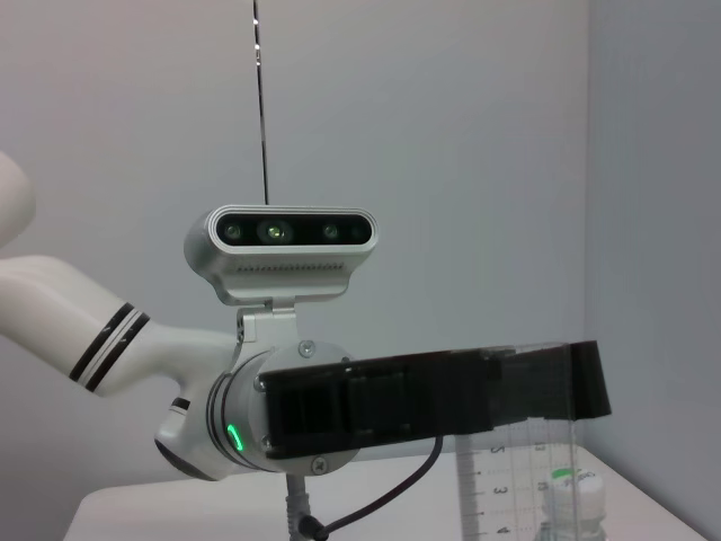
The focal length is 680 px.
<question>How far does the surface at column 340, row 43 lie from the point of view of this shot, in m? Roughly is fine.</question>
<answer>Somewhere near 0.76 metres.</answer>
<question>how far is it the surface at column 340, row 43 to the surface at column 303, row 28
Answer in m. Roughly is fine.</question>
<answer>The distance is about 0.04 metres.</answer>
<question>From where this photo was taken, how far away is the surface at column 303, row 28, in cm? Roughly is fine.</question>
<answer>75 centimetres.</answer>
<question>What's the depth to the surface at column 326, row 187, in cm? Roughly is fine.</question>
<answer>Estimated at 78 centimetres.</answer>
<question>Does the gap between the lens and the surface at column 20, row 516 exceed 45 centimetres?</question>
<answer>yes</answer>
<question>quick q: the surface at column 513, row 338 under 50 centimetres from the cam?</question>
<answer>no</answer>
